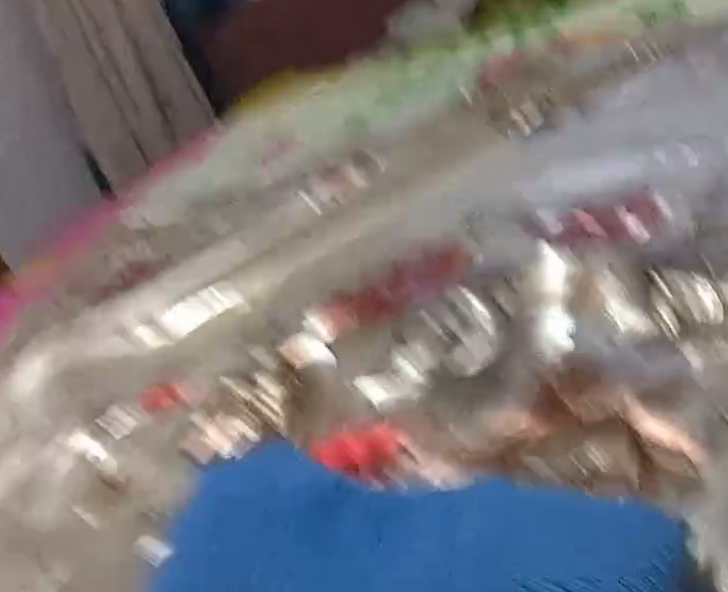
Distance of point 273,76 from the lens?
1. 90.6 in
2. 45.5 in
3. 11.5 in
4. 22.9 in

1

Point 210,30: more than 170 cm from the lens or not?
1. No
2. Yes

2

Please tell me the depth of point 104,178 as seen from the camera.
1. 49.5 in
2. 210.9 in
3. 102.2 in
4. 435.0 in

3

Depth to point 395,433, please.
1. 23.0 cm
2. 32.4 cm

2

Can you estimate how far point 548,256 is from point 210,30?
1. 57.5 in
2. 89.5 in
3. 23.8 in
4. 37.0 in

2

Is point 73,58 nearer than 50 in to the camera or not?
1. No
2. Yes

1

